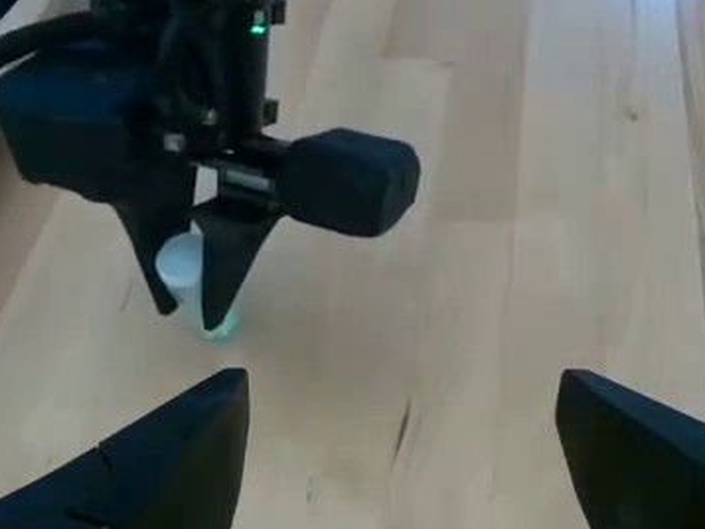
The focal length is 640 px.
- Between the spot at [423, 453] and the spot at [565, 133], what's the distance, in millimeters?
- 214 millimetres
- Depth of the spot at [451, 269] from the viewer, in millimeters?
- 344 millimetres
- Depth reading at the spot at [423, 453], in millimeters?
- 291 millimetres
- Please report the distance between the lens and the spot at [115, 137]. Report lengths in millimeters.
- 204 millimetres
- Which object lies further away from the lens, the spot at [565, 133] or the spot at [194, 107]?
- the spot at [565, 133]
